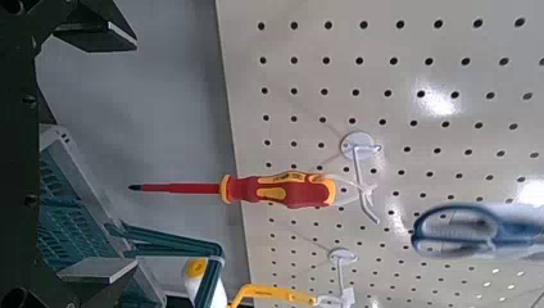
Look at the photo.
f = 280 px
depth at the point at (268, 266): 16.5 inches.
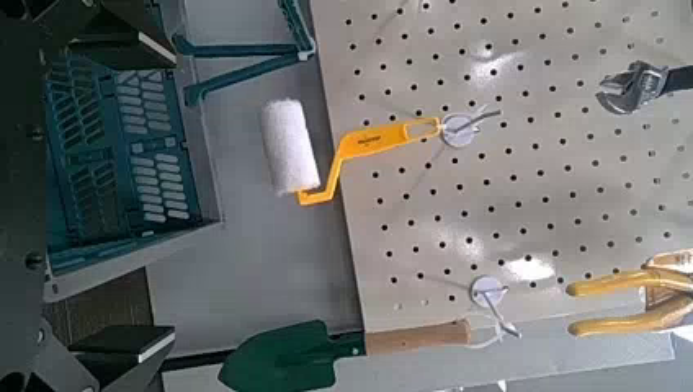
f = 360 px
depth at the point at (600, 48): 14.7 inches.
